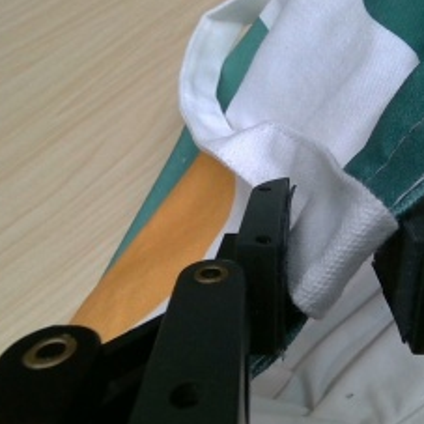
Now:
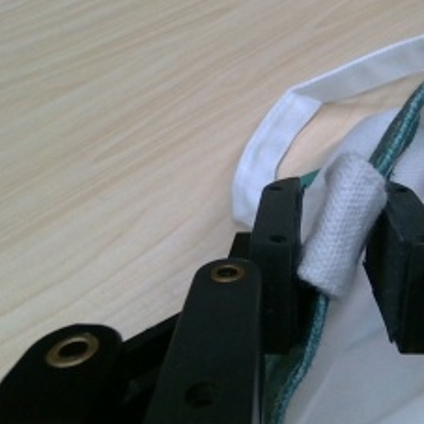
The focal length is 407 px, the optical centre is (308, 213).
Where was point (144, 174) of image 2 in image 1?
[100, 116]
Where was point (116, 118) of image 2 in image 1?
[73, 79]
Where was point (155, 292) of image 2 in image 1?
[118, 198]
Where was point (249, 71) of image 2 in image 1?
[180, 25]
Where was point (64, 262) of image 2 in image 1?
[41, 189]
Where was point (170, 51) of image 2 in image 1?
[113, 21]
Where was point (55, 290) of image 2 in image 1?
[36, 210]
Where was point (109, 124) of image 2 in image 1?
[67, 84]
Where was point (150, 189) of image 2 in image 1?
[106, 126]
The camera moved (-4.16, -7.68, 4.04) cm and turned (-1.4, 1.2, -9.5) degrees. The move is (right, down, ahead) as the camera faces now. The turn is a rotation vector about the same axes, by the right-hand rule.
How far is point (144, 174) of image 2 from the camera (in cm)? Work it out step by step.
Match in image 1: (100, 116)
Lens distortion: small
With the camera's turn undone = (100, 116) rotated by (1.4, -1.2, 9.5) degrees = (108, 70)
Parallax in y = 70 - 174 = -104 px
Pixels from centre = 70 - 213 = -143 px
Depth = (focal length · move down - pixels from centre · move ahead) / parallax = (407 · (-7.68) - (-143) · 4.04) / (-104) = (-3125.76 - (-577.72)) / (-104) = -2548.04 / (-104) = 24.5 cm
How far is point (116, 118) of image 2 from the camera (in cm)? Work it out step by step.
Match in image 1: (73, 79)
Lens distortion: small
With the camera's turn undone = (73, 79) rotated by (1.4, -1.2, 9.5) degrees = (86, 28)
Parallax in y = 28 - 118 = -90 px
Pixels from centre = 28 - 213 = -185 px
Depth = (focal length · move down - pixels from centre · move ahead) / parallax = (407 · (-7.68) - (-185) · 4.04) / (-90) = (-3125.76 - (-747.4)) / (-90) = -2378.36 / (-90) = 26.4 cm
